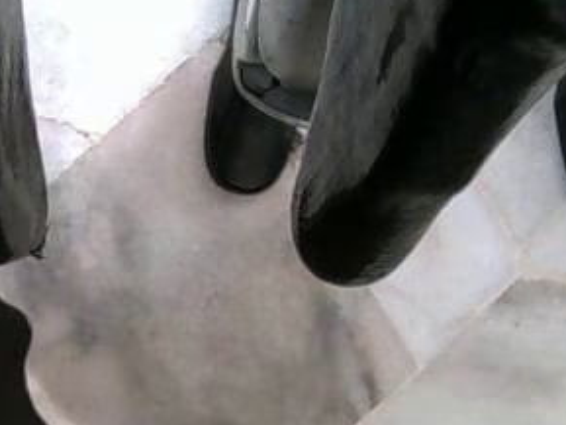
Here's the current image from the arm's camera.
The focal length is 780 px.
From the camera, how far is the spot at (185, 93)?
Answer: 633 mm
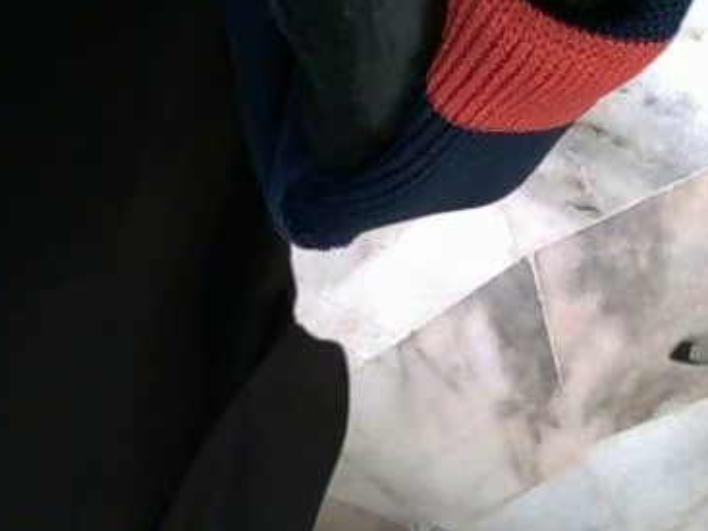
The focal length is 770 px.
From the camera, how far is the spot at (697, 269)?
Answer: 857 mm
